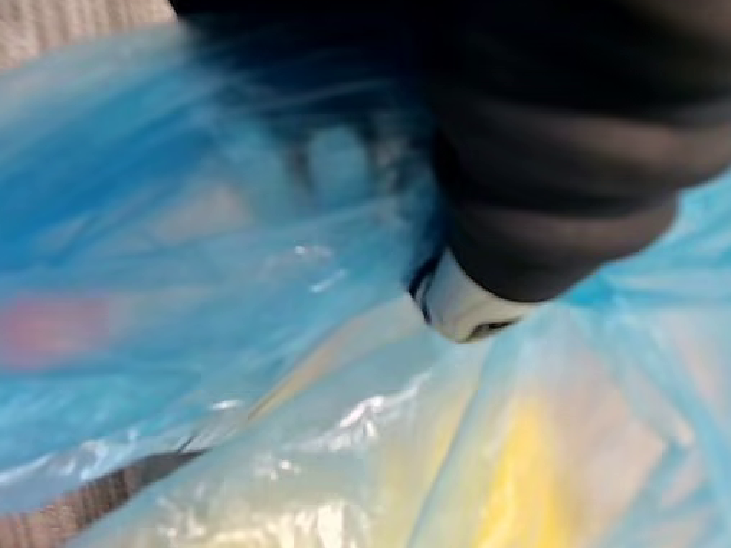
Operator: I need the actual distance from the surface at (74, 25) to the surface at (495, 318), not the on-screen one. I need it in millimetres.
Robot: 637
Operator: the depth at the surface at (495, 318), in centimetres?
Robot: 12.7
